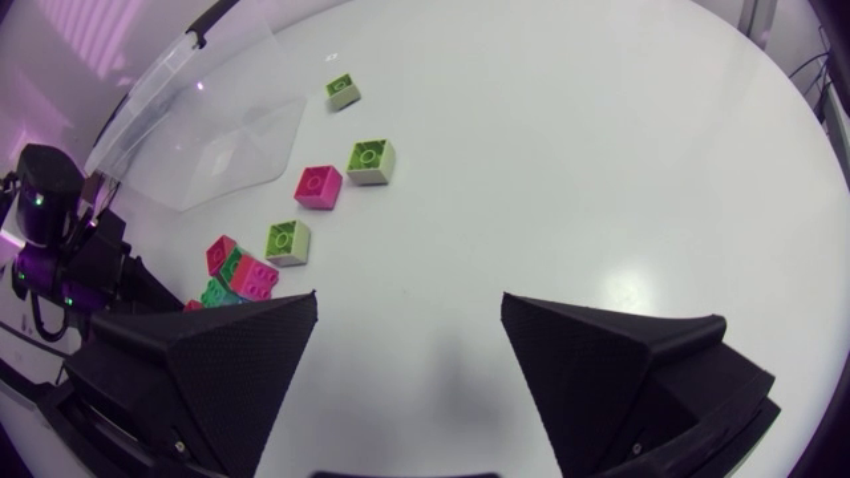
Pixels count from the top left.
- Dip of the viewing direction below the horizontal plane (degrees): 62
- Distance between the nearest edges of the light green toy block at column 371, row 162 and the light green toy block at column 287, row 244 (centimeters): 5.3
